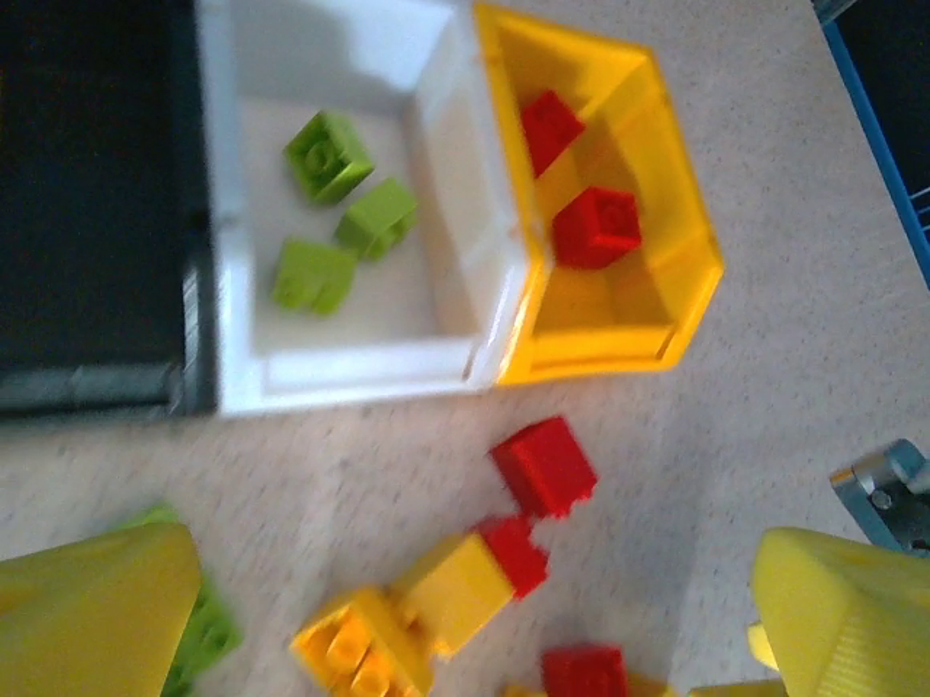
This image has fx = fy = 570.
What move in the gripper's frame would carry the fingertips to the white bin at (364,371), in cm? 4.6 cm left, 4.4 cm down, 13.9 cm forward.
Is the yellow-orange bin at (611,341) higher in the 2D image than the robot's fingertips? Yes.
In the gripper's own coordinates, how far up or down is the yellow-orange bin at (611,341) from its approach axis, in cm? 5.8 cm down.
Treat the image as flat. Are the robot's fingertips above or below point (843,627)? Above.
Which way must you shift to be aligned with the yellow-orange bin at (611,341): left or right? Right.
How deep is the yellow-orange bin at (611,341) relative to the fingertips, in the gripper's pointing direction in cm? 19.7 cm.
